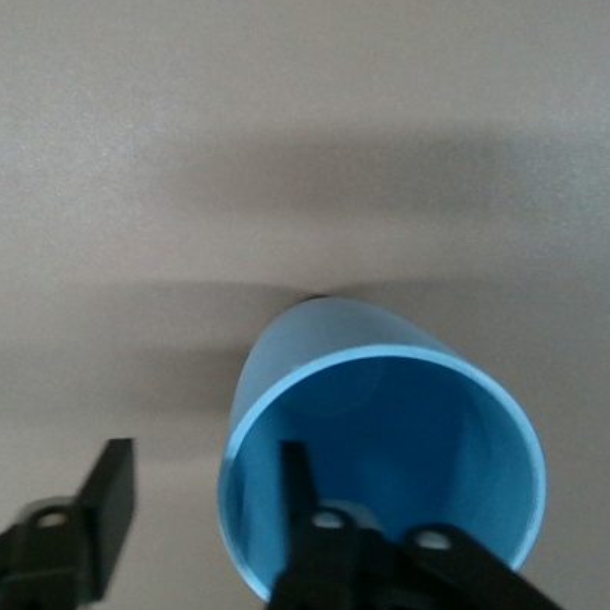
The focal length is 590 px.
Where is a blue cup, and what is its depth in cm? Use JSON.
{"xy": [415, 438], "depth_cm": 19.5}
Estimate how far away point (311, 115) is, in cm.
21.6
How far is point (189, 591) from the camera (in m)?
0.250
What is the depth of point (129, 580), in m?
0.249
